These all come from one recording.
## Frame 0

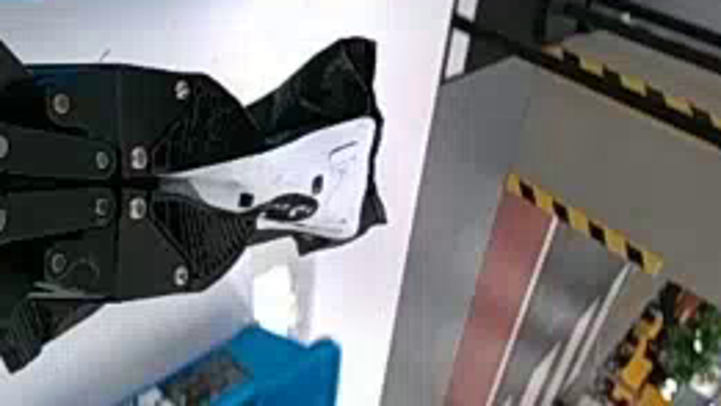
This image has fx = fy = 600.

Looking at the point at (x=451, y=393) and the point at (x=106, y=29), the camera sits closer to the point at (x=106, y=29).
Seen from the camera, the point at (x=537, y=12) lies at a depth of 2.22 m.
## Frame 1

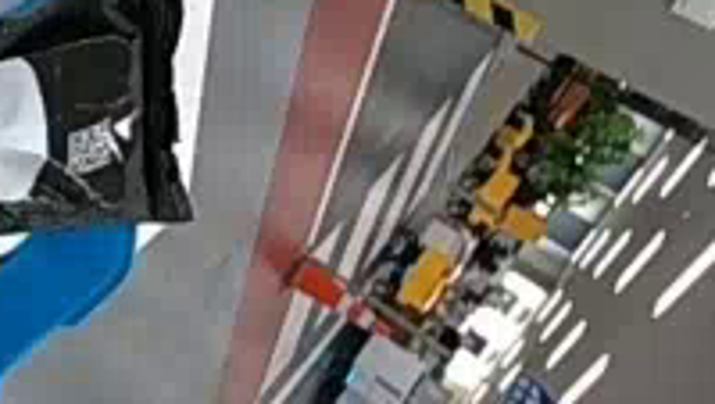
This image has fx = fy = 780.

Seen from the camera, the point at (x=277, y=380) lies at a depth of 6.66 m.
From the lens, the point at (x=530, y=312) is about 9.30 m away.
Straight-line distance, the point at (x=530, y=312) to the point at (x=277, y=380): 3.70 m.
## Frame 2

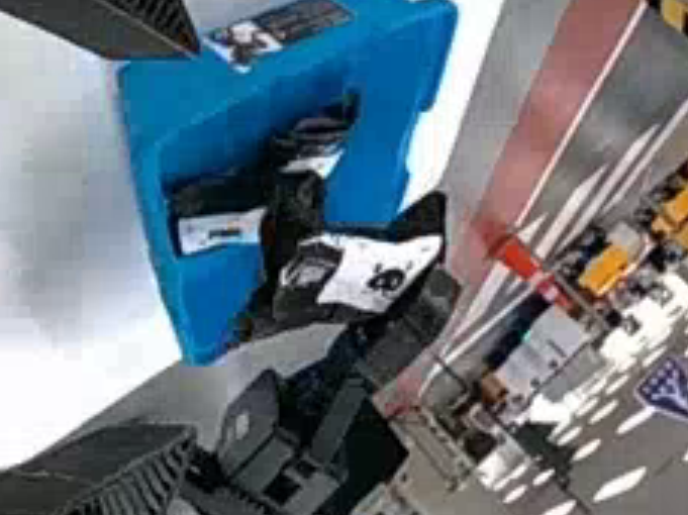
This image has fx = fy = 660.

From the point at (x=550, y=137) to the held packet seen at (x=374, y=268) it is 3.88 m.
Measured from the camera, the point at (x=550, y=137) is 3.95 m away.
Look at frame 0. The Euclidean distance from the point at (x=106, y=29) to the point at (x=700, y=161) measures 2.26 m.
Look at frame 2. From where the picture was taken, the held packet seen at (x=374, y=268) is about 0.36 m away.
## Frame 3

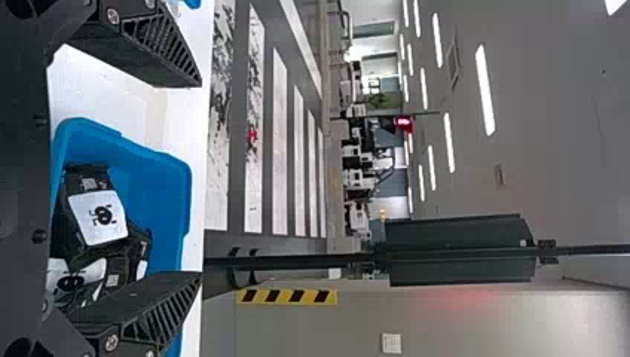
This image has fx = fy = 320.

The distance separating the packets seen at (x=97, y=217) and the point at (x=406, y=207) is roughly 10.07 m.
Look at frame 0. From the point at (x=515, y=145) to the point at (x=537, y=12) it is 0.66 m.
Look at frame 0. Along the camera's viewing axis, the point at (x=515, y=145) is 2.68 m out.
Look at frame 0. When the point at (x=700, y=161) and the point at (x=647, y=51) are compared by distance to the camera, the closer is the point at (x=700, y=161).
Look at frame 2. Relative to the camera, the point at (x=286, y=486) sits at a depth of 0.38 m.
